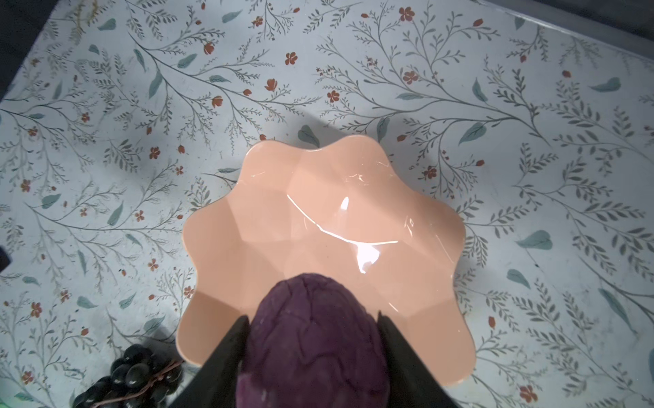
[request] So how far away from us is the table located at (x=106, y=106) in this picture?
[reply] 32.3 centimetres
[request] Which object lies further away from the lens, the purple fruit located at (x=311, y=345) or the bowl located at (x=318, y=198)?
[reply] the bowl
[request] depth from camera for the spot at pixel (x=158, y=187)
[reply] 29.7 centimetres
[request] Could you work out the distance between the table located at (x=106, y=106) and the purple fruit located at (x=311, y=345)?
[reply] 41.9 centimetres
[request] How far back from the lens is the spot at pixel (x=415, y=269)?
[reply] 21.0 centimetres
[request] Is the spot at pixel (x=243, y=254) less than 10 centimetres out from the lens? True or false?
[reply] false
